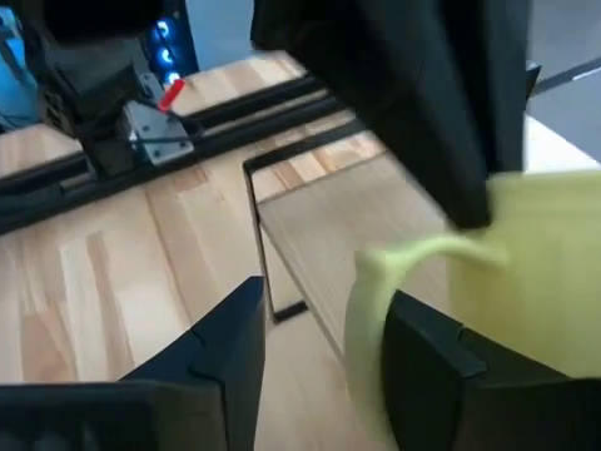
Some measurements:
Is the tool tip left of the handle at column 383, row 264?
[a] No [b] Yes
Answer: b
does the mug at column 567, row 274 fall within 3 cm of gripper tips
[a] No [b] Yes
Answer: a
